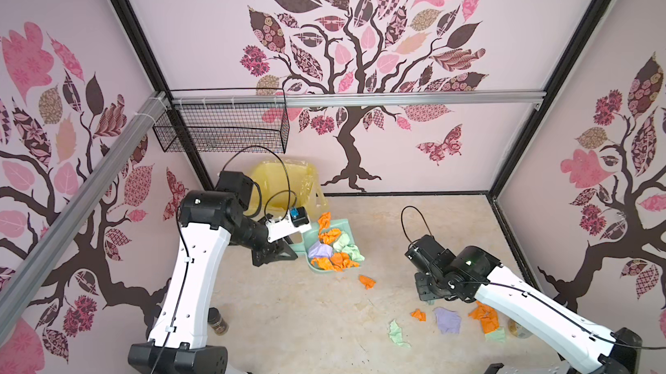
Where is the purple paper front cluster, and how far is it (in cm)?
(449, 322), 89.2 cm
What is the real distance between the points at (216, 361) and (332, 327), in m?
0.467
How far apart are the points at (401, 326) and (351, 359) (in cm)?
17.5
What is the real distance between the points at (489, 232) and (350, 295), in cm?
58.7
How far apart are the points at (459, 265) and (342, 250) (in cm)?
26.9
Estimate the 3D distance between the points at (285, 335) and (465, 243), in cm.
70.4
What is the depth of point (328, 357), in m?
0.834
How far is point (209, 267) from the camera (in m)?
0.440
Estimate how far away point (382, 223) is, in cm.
113.7
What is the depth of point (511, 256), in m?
1.047
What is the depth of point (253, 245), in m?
0.587
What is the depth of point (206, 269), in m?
0.438
